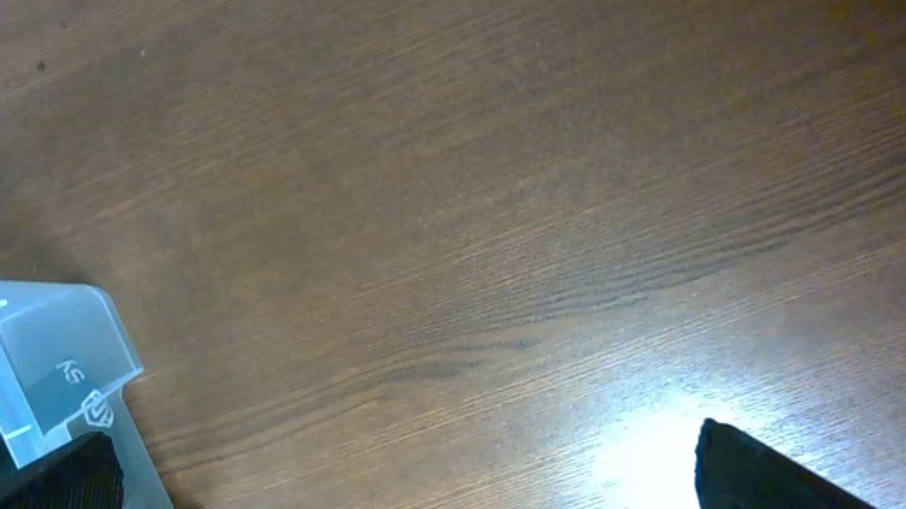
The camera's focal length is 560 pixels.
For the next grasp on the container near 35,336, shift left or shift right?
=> To bring the tool in line with the container near 35,336, nudge it left.
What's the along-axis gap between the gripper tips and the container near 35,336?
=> For the fingertips to be even with the container near 35,336, the arm must advance 6.1 inches.
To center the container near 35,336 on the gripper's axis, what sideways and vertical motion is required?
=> Aligning the claw with the container near 35,336 in the gripper's frame takes 6.7 inches left and 2.9 inches down.
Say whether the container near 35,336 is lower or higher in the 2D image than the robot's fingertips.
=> In the 2D image, the container near 35,336 appears higher than the robot's fingertips.
